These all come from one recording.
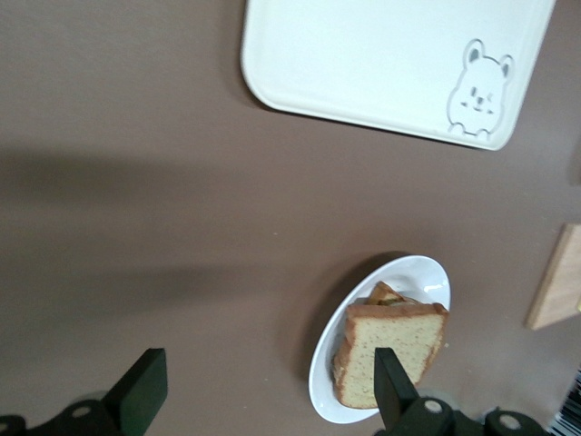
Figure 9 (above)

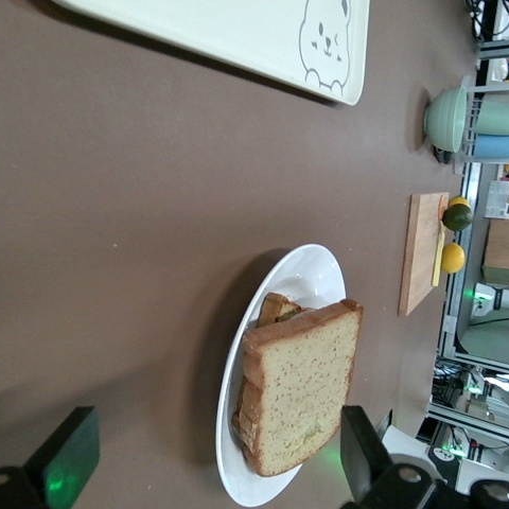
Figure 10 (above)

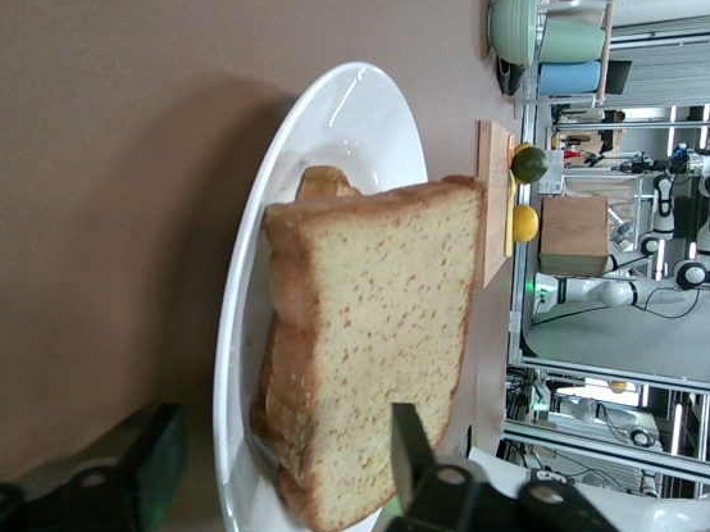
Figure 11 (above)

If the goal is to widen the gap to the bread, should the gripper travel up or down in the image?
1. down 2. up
1
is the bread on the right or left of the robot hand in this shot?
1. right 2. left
1
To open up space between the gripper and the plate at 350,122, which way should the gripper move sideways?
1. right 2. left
2
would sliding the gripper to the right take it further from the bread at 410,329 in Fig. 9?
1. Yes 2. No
2
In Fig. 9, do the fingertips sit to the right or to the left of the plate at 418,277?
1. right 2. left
2
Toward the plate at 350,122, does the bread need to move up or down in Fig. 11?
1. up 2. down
1
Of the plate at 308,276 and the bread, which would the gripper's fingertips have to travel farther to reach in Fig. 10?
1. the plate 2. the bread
1
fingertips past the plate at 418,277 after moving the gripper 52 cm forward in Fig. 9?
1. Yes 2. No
1
